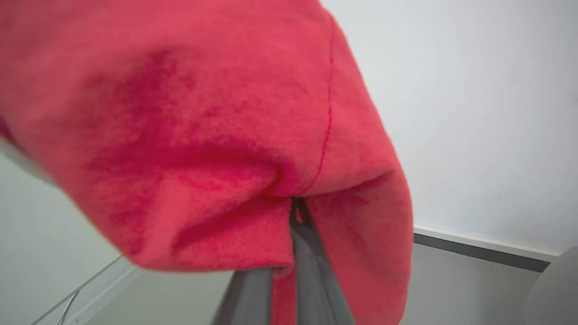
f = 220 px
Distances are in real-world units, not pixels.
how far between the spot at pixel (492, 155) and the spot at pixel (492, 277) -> ~30.5 cm
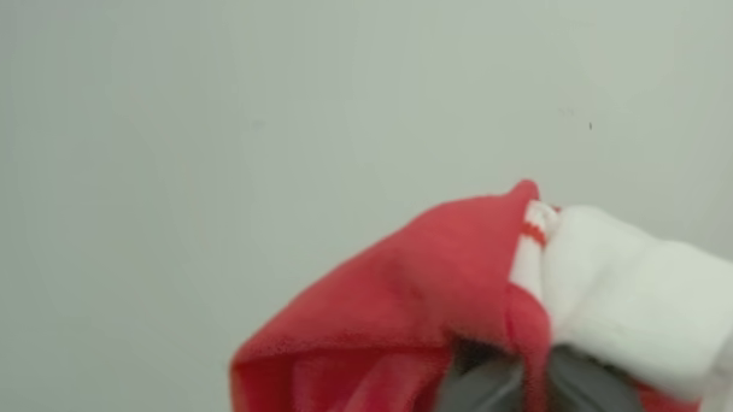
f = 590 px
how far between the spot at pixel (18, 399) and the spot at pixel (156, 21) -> ~34.6 cm
